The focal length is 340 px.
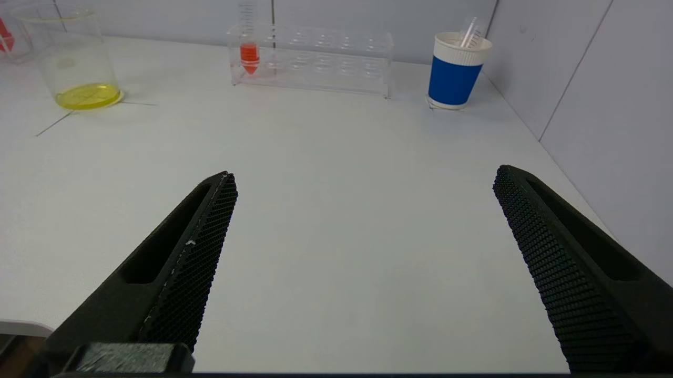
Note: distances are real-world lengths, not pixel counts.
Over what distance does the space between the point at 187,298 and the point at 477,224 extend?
279 millimetres

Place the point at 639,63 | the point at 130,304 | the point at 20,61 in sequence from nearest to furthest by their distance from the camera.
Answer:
the point at 130,304
the point at 639,63
the point at 20,61

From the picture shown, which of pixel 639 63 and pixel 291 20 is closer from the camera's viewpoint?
pixel 639 63

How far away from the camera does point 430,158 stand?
395 mm

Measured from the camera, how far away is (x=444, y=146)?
419mm

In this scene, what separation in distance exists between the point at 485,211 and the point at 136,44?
0.661 meters

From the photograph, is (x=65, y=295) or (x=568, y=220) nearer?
(x=568, y=220)

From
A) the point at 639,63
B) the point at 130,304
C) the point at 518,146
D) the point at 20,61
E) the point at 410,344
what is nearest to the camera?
the point at 130,304

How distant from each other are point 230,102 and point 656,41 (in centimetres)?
45.4

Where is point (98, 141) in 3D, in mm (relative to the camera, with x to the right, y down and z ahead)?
(-264, -57, 372)

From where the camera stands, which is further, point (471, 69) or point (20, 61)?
point (20, 61)

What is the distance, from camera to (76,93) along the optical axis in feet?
1.344

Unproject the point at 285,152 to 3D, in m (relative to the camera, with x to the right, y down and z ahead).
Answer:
(-0.059, -0.046, 0.382)

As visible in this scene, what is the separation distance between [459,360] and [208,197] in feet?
0.610

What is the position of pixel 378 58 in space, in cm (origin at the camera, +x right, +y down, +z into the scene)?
(7.5, -26.0, 65.6)

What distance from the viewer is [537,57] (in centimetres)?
46.5

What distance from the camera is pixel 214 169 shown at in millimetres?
347

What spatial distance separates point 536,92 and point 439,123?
0.455 ft

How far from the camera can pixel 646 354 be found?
0.205 feet

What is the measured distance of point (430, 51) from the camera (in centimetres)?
65.5

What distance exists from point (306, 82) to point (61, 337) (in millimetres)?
498

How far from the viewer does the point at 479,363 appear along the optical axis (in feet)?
0.696

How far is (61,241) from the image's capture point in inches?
10.31
